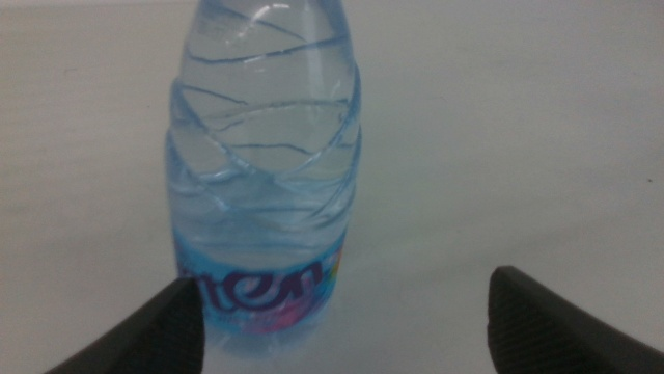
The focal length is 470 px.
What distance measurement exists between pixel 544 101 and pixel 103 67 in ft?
1.178

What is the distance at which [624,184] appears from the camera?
0.322 meters

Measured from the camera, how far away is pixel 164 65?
14.71 inches

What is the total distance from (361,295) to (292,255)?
0.040 metres

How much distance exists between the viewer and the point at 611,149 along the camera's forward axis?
35.7 cm

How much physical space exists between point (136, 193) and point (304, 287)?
0.111 meters

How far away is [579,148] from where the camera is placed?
352mm

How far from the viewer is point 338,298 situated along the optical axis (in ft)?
0.719

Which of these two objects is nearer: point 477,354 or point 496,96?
point 477,354

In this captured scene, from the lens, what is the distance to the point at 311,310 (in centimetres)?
21.2

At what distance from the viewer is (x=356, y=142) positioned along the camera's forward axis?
322mm

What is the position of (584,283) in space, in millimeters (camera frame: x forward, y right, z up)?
(247, 132, -51)

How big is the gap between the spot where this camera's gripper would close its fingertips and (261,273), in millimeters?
104

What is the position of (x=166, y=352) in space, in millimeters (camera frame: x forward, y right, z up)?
(96, -34, -34)

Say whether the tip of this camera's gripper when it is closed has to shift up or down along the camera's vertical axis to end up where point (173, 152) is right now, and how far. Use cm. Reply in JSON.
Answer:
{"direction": "up", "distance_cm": 5.2}

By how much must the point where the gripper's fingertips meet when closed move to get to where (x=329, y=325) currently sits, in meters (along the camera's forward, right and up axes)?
(0.088, -0.005, -0.030)

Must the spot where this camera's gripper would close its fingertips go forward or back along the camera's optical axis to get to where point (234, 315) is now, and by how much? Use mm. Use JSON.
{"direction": "forward", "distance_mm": 83}

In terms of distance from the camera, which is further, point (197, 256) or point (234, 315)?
point (197, 256)

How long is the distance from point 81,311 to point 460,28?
458 mm

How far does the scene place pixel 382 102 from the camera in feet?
1.219

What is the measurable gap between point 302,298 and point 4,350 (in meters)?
0.118

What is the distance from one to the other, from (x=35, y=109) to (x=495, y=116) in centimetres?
32.9

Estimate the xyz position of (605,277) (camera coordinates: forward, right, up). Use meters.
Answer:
(0.251, 0.145, -0.049)

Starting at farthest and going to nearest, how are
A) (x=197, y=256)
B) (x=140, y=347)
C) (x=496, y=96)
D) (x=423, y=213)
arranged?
(x=496, y=96)
(x=423, y=213)
(x=197, y=256)
(x=140, y=347)

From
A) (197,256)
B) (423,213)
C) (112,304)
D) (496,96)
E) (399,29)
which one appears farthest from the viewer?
(399,29)

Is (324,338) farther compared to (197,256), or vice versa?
(197,256)

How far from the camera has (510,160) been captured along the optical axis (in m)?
0.328
